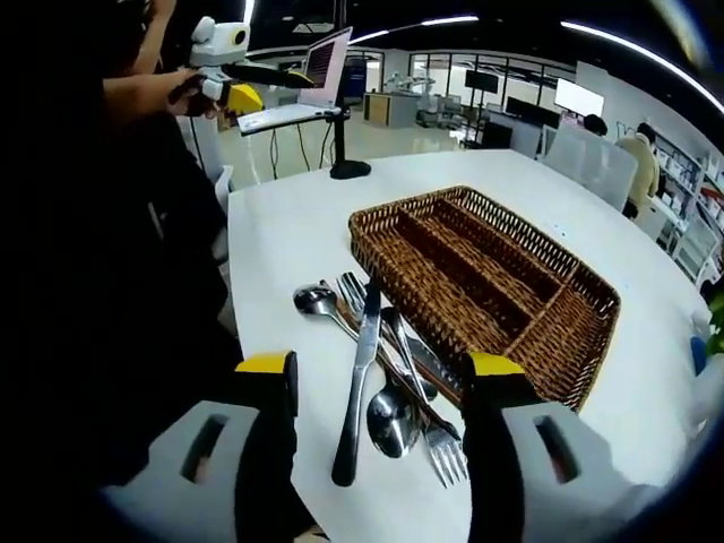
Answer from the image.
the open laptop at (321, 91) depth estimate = 57.3 cm
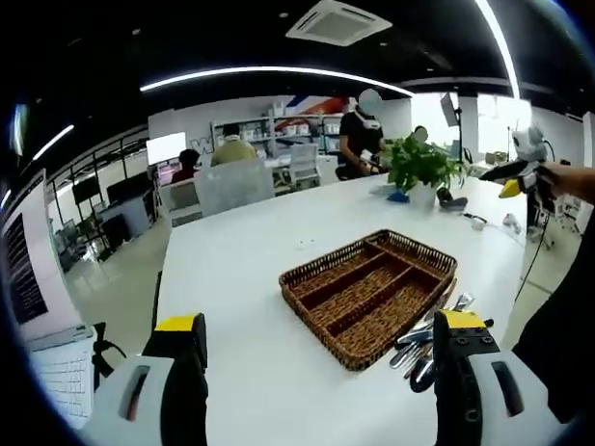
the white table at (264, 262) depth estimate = 57.3 cm
